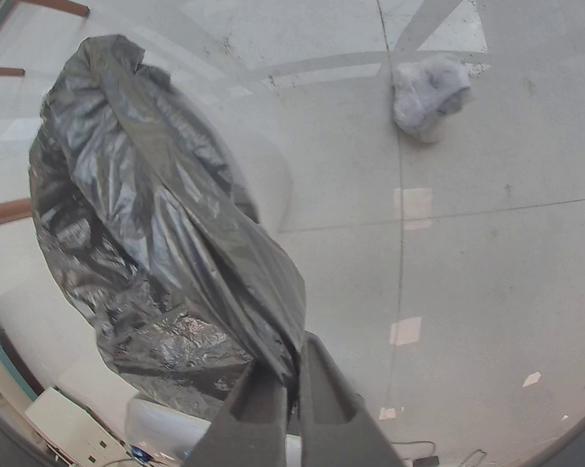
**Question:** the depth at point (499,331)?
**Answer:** around 0.375 m

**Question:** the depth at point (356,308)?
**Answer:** around 0.402 m

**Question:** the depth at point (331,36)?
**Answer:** around 0.261 m

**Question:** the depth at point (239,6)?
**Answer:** around 0.258 m

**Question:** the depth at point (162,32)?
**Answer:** around 0.282 m

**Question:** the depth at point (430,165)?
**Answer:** around 0.303 m

